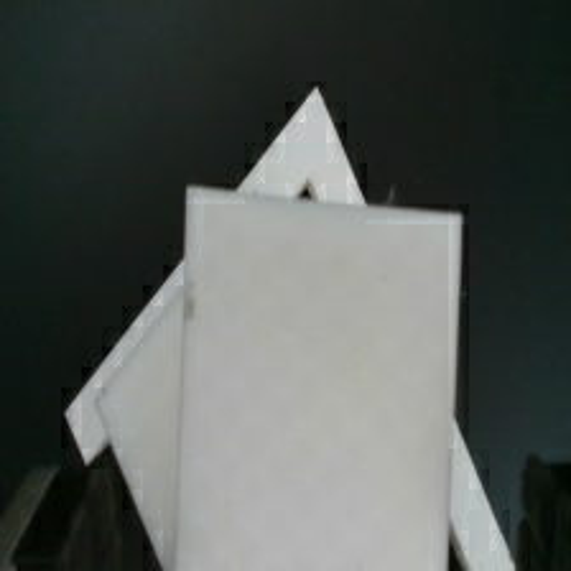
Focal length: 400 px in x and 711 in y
The spot at pixel [113, 131] sits 9.8 in from the camera.
Of the two, the spot at pixel [332, 210] and the spot at pixel [65, 289], the farther is the spot at pixel [65, 289].
Of the spot at pixel [505, 95] and the spot at pixel [251, 404], the one nearer the lens is the spot at pixel [251, 404].
Of the spot at pixel [480, 353] and the spot at pixel [202, 541], the camera is closer to the spot at pixel [202, 541].
